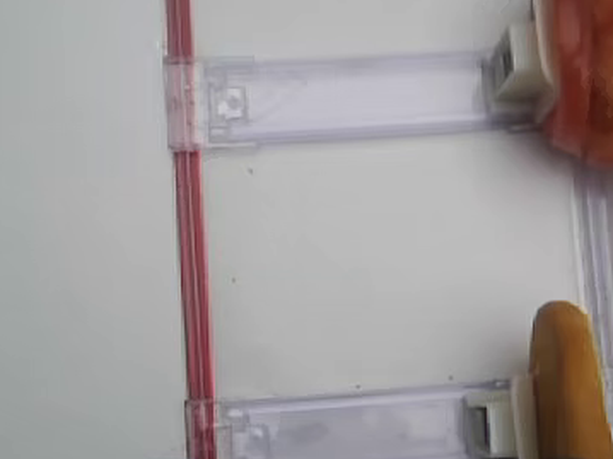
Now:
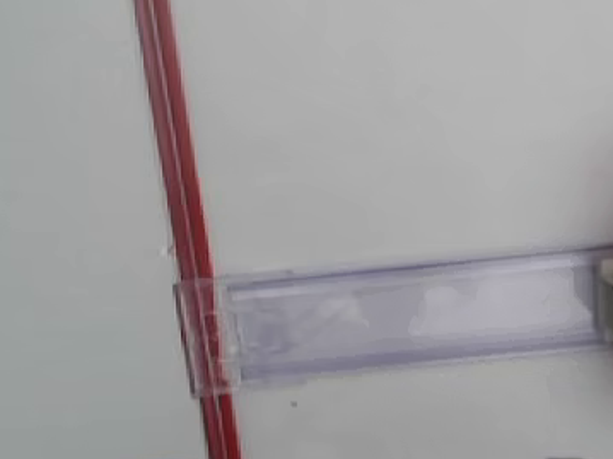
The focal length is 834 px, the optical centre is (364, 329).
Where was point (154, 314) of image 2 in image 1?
[145, 89]
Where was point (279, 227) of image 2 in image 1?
[248, 26]
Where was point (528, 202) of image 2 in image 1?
[433, 16]
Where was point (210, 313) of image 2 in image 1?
[190, 89]
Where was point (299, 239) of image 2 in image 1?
[263, 36]
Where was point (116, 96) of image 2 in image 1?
out of view
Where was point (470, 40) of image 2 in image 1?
out of view
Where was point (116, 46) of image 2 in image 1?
out of view
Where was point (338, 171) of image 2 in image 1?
out of view
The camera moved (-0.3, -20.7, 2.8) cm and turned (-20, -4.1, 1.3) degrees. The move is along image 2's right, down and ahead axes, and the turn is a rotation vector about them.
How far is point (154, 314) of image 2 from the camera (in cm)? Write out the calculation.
Same point in image 1: (145, 89)
Lens distortion: small
With the camera's turn undone = (145, 89) rotated by (20, 4.1, -1.3) degrees = (164, -264)
Parallax in y = -264 - 314 = -578 px
Pixels from centre = -264 - 329 = -593 px
Depth = (focal length × move down - pixels from centre × move ahead) / parallax = (834 × (-20.7) - (-593) × 2.8) / (-578) = (-17263.8 - (-1660.4)) / (-578) = -15603.4 / (-578) = 27.0 cm
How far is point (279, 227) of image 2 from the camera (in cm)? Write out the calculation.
Same point in image 1: (248, 26)
Lens distortion: small
With the camera's turn undone = (248, 26) rotated by (20, 4.1, -1.3) degrees = (278, -362)
Parallax in y = -362 - 227 = -589 px
Pixels from centre = -362 - 329 = -691 px
Depth = (focal length × move down - pixels from centre × move ahead) / parallax = (834 × (-20.7) - (-691) × 2.8) / (-589) = (-17263.8 - (-1934.8)) / (-589) = -15329 / (-589) = 26.0 cm
